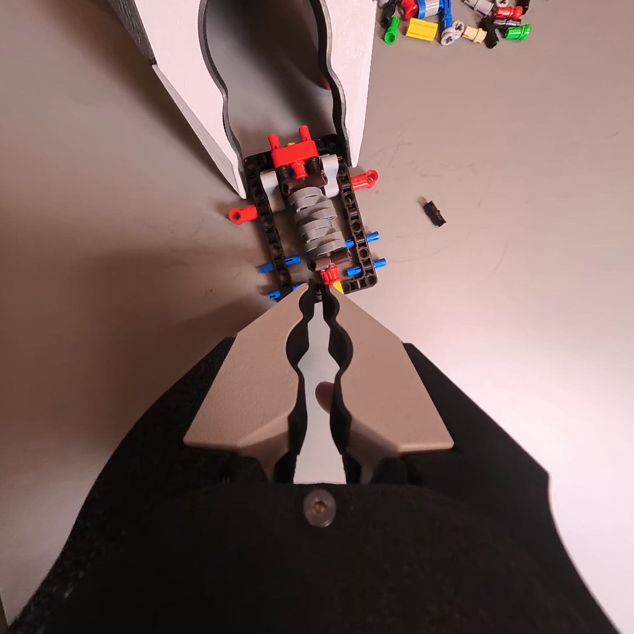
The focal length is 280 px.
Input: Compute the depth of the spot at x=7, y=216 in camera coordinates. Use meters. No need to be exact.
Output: 0.16 m.
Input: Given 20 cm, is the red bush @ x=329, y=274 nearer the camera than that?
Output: Yep.
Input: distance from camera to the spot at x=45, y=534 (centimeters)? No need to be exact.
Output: 18 cm.
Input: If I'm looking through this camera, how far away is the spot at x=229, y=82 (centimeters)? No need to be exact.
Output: 16 cm.
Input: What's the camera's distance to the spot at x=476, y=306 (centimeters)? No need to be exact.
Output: 17 cm.
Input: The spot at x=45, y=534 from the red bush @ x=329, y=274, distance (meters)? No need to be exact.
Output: 0.24 m.
